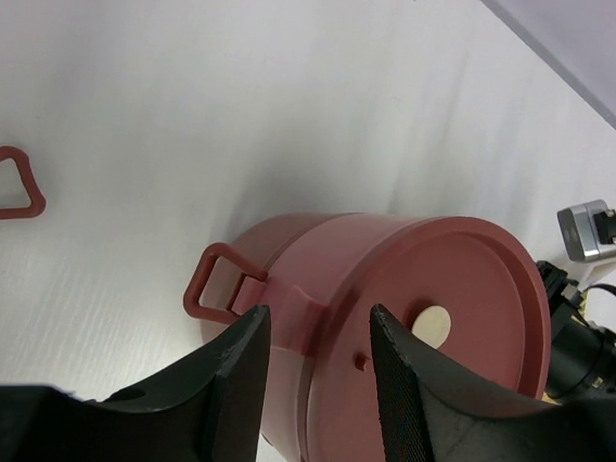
Robot, how far forward along the tool axis is the red loop handle near (x=218, y=249) from your fingertips in mm?
Roughly 57 millimeters.
pointing line of jaws within 25 millimeters of the red loop handle near (x=218, y=249)
nope
